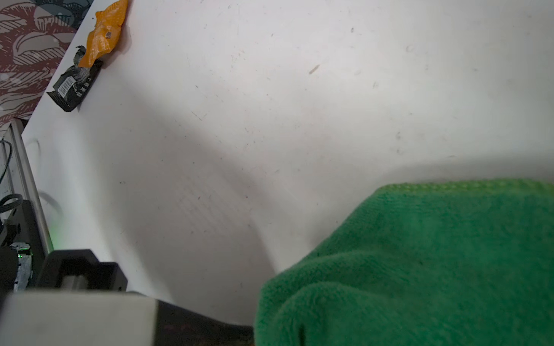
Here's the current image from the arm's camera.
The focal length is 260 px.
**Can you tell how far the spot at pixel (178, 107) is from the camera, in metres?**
About 0.218m.

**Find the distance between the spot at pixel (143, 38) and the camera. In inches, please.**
About 11.1in.

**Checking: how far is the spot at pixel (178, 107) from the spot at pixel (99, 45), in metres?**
About 0.178m.

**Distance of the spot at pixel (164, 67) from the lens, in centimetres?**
About 24.6cm.

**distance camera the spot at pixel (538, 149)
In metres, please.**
About 0.098m.

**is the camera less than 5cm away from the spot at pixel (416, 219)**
No.

